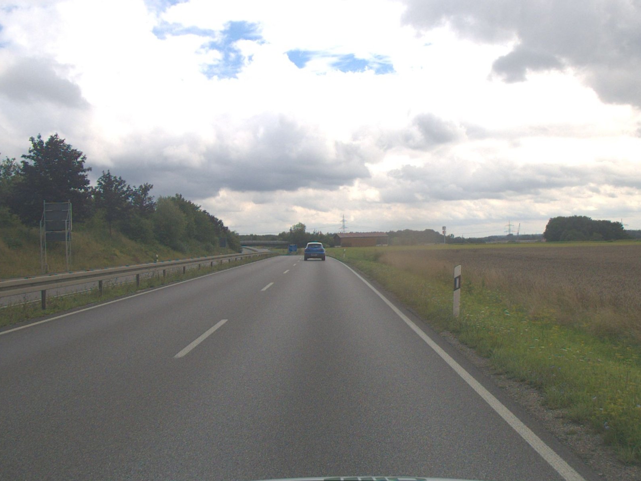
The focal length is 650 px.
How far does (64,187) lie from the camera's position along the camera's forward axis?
5445 cm

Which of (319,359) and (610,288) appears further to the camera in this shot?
(610,288)

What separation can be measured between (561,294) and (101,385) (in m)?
12.5

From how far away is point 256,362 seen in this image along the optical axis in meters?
8.27

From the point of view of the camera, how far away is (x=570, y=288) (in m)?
16.2

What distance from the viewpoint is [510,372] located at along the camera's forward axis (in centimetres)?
757

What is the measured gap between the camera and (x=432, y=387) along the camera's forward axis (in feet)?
22.6

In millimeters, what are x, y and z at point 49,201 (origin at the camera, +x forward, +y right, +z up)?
(53862, -22242, 3098)

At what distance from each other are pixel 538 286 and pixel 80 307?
1189cm

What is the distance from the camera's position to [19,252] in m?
51.5

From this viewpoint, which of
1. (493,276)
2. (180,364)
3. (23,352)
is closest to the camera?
(180,364)

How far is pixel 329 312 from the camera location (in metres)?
14.0

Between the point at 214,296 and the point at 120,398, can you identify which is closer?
the point at 120,398

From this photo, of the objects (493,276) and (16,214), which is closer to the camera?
(493,276)

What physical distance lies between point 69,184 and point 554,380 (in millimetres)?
55475

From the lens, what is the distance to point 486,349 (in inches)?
355

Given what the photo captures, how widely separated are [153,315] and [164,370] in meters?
6.13

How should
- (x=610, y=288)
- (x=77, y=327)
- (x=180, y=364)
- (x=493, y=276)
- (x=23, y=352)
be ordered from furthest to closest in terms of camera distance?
1. (x=493, y=276)
2. (x=610, y=288)
3. (x=77, y=327)
4. (x=23, y=352)
5. (x=180, y=364)

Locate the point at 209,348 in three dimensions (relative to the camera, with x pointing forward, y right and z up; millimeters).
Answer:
(9302, -1580, -1470)

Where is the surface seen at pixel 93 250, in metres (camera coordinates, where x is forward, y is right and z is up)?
(63.56, -22.00, -0.94)

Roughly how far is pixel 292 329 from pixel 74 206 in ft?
160

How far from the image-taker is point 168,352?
29.7ft

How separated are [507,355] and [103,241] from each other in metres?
68.4
